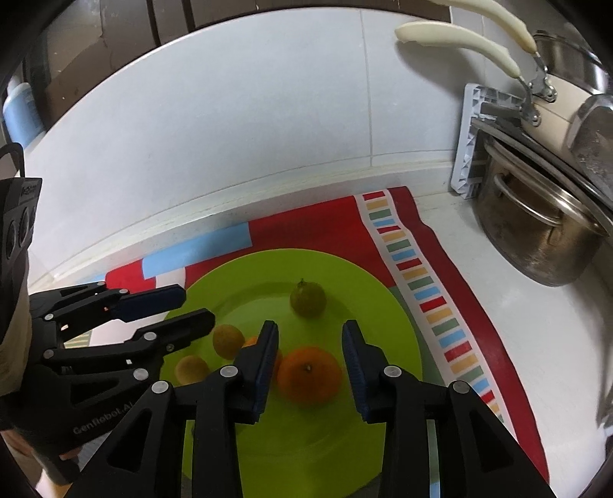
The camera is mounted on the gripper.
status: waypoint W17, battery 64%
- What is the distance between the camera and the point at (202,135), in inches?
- 7.8 inches
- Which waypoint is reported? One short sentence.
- The reported waypoint is W17.
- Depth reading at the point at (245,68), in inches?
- 6.2 inches
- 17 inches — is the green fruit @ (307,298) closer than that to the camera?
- Yes
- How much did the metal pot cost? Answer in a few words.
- Can't tell from the photo.
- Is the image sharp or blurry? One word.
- Sharp
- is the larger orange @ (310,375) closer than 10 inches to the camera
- Yes
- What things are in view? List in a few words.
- Gripper, plate, fruit, striped cloth, pots, bottle.
